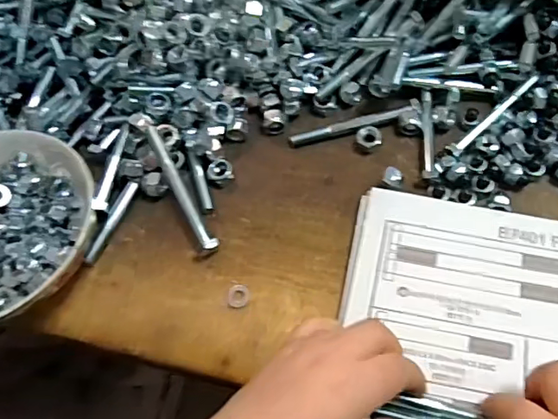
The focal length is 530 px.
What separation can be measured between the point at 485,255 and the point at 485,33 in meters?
0.180

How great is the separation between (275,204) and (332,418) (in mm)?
174

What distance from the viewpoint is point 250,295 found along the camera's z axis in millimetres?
380

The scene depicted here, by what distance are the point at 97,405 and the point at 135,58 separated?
81.9 cm

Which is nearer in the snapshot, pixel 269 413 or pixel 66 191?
pixel 269 413

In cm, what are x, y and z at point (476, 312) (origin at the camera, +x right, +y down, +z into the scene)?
(13.0, 6.7, 33.8)

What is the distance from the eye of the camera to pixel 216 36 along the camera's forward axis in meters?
0.427

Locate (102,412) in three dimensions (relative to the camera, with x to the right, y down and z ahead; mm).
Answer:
(-309, 366, 1090)

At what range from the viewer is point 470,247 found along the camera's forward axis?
0.357 metres

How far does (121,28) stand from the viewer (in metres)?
0.443

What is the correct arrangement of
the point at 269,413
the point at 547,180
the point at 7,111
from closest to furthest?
the point at 269,413
the point at 547,180
the point at 7,111

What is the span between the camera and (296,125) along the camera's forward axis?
43.5cm

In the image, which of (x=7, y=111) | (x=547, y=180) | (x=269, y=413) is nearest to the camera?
(x=269, y=413)

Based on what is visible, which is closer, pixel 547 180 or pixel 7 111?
pixel 547 180

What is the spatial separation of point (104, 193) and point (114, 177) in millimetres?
14

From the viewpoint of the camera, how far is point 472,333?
0.333 metres

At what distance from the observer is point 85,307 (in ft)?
1.319

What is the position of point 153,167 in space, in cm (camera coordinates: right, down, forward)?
(-8.9, -3.3, 41.6)

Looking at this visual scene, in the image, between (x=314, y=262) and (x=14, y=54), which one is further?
(x=14, y=54)

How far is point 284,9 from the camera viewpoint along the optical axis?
0.447 m

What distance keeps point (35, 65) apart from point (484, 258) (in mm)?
397

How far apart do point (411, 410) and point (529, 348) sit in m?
0.085

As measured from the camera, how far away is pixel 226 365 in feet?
1.209
